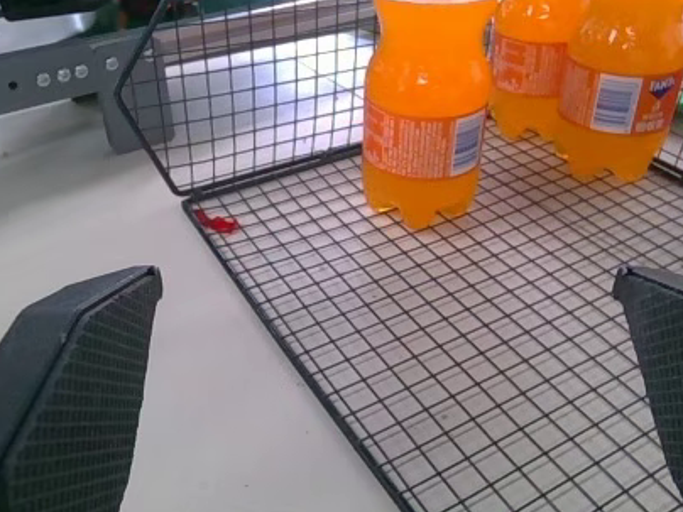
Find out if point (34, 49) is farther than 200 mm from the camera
yes
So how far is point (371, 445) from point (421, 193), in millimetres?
That's roughly 139 mm.
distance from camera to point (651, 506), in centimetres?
About 22.2 cm from the camera.
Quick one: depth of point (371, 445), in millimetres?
That's 242 mm.
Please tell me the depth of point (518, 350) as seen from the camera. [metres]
I'd say 0.281 m.
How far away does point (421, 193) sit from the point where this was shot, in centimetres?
Maybe 33.4 cm.
